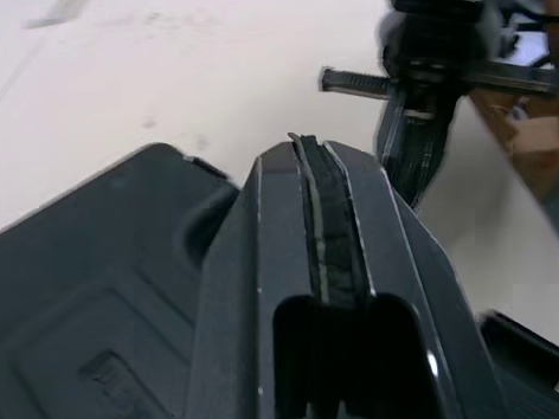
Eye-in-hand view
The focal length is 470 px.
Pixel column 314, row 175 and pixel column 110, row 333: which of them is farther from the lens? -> Pixel column 110, row 333.
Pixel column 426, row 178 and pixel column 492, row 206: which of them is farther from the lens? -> Pixel column 492, row 206.
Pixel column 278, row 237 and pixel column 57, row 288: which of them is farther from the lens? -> Pixel column 57, row 288.
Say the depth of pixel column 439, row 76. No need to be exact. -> ~0.22 meters.
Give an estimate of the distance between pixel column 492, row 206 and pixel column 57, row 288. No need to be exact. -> ~0.25 meters.
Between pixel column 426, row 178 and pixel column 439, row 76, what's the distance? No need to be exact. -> ~0.05 meters.
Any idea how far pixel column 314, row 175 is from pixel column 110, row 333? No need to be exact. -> ~0.13 meters.
